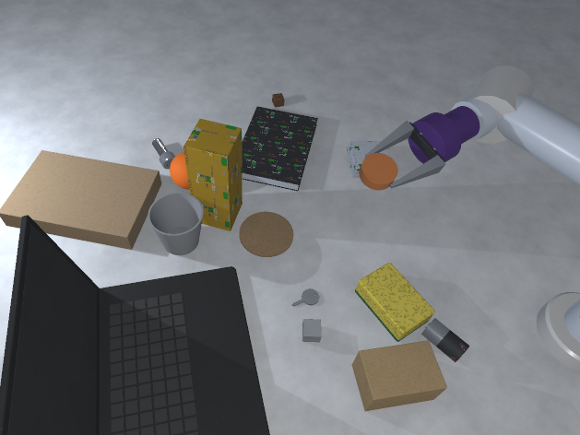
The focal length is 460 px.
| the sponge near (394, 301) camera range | 72 centimetres |
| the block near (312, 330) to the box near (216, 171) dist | 28 centimetres |
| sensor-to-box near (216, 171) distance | 70 centimetres |
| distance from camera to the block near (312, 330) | 69 centimetres |
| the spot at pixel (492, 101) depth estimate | 76 centimetres |
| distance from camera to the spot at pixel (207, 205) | 77 centimetres |
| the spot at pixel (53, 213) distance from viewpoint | 76 centimetres |
